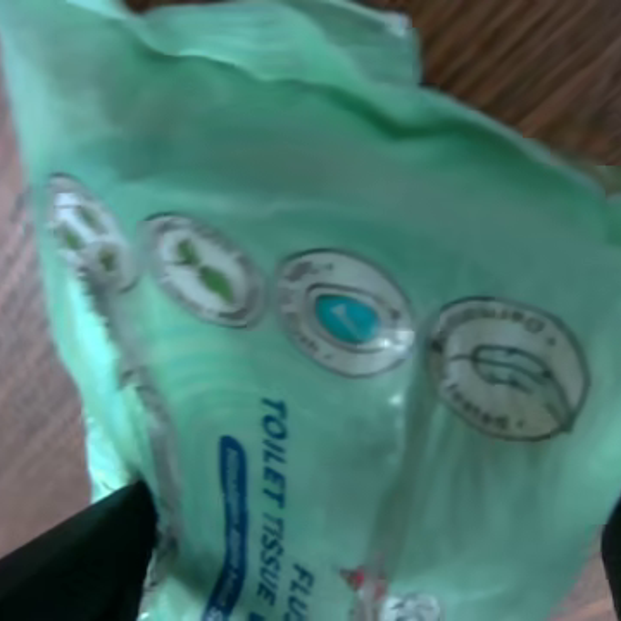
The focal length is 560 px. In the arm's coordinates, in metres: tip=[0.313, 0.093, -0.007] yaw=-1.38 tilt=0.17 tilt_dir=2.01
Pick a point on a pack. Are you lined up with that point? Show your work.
Pack: pixel (349, 311)
Spot straight below the gripper: (378, 513)
Offset right in the picture ≈ -0.003 m
Offset up in the picture ≈ 0.043 m
Picture right, in the arm's axes = (cos(yaw), sin(yaw)) = (cos(-1.38), sin(-1.38)) = (0.190, -0.982)
Picture up, in the arm's axes = (-sin(yaw), cos(yaw)) = (0.982, 0.190)
Move = offset right · picture right + offset up · picture up = -0.003 · (0.190, -0.982) + 0.043 · (0.982, 0.190) = (0.042, 0.011) m
New position = tip + move = (0.313, 0.093) + (0.042, 0.011) = (0.355, 0.104) m
Distance to move = √(0.042² + 0.011²) = 0.043 m
Lined up (within 0.02 m)? 0.043 ≥ 0.02, so no
